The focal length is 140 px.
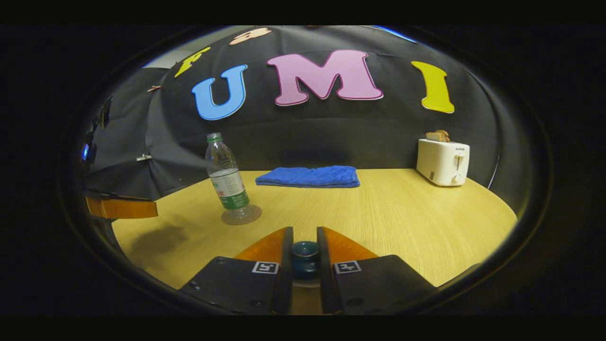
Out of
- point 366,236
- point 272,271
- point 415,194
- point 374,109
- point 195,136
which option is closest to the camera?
point 272,271

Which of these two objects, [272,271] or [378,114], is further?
[378,114]

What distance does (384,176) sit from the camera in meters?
0.429

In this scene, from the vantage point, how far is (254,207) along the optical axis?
0.320m

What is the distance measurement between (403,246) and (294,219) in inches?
8.22

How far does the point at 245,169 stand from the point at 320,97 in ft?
1.602

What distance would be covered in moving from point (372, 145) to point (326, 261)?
0.487 m

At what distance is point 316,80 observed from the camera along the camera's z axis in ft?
1.107

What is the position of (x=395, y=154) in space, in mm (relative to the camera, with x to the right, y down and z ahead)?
(350, -119, 447)

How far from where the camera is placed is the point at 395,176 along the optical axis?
41.9 centimetres

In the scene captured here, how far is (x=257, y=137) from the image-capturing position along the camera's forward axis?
525mm

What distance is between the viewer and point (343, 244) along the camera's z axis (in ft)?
0.334

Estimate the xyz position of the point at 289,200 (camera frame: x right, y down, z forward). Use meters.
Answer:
(-0.034, 0.051, 0.348)

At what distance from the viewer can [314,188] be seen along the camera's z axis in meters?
0.407

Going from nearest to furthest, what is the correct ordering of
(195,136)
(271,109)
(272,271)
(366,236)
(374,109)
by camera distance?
(272,271), (366,236), (374,109), (271,109), (195,136)

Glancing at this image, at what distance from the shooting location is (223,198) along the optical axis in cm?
25.0

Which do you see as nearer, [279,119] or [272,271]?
[272,271]

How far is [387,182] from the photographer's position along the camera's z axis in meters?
0.385

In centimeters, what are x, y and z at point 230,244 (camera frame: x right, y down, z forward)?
(-12.5, 12.1, 19.7)

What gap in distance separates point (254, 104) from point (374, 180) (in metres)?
0.517

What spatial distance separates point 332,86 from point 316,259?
0.488 metres

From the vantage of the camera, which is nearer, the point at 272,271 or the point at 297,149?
the point at 272,271

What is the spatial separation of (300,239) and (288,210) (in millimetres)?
106
